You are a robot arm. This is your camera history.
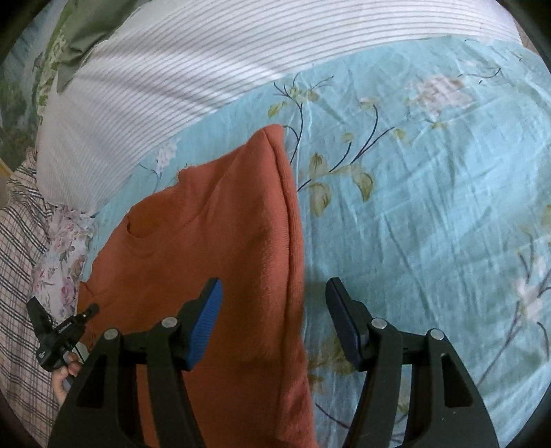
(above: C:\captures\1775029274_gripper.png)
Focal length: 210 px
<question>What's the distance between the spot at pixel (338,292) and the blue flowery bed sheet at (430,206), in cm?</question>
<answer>7.5 cm</answer>
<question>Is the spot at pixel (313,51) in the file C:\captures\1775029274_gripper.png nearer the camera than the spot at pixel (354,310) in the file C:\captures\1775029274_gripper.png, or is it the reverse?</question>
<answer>the spot at pixel (354,310) in the file C:\captures\1775029274_gripper.png</answer>
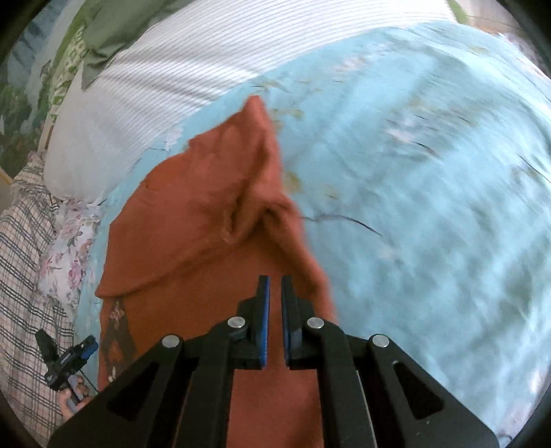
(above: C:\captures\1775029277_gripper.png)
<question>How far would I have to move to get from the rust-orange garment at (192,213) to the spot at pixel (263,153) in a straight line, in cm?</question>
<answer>14.0 cm</answer>
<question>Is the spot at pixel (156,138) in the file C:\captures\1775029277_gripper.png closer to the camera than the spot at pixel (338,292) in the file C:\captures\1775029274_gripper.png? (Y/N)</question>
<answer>N</answer>
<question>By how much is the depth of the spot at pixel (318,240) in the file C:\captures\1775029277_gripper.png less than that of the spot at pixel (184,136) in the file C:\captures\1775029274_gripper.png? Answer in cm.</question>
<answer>16.4 cm</answer>
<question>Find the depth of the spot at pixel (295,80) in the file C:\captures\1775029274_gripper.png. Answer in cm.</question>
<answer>24.0 cm</answer>
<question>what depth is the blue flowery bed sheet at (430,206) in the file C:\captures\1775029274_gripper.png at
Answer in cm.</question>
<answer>9.9 cm</answer>
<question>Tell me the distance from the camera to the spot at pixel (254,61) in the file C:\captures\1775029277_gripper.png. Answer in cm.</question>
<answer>35.3 cm</answer>
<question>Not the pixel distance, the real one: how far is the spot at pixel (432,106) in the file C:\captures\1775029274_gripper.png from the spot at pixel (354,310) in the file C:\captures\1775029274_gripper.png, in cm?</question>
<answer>17.0 cm</answer>
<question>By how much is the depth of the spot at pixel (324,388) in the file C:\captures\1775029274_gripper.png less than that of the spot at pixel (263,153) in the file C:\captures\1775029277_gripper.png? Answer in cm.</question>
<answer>14.1 cm</answer>
